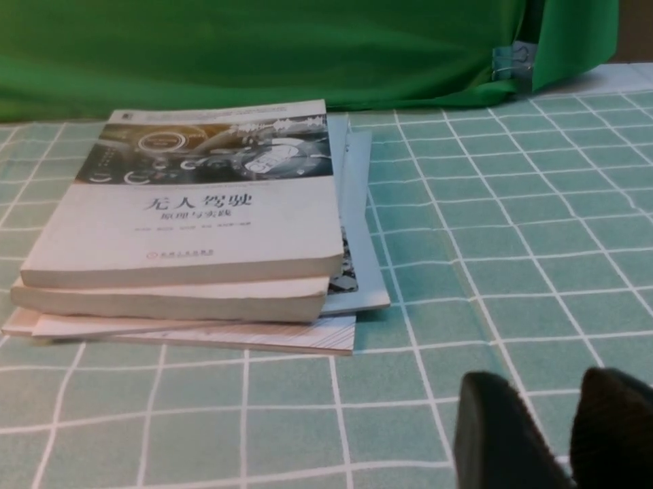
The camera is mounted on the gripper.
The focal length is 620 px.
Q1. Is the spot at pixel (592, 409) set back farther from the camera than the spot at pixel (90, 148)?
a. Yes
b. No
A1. b.

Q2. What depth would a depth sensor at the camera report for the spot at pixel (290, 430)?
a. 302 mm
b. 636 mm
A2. a.

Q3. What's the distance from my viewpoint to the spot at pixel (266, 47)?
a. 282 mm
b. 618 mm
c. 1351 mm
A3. b.

